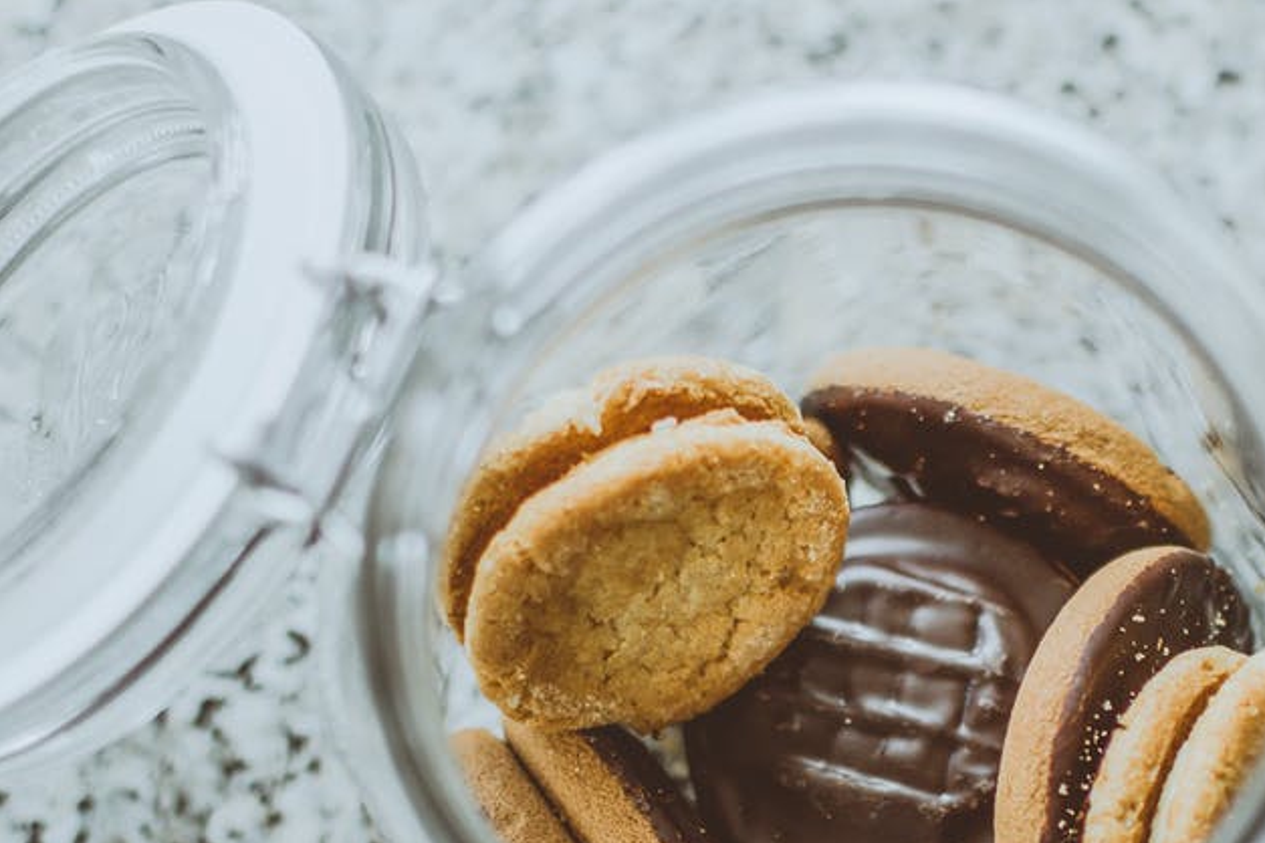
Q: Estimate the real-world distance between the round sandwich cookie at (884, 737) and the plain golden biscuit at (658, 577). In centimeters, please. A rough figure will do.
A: About 4 cm.
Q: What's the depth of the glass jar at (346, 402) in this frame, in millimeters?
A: The camera is 329 mm from the glass jar at (346, 402).
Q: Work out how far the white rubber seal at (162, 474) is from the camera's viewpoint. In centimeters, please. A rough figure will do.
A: I'd say 32 cm.
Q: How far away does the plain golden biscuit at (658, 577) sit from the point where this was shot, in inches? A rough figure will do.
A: 13 in or so.
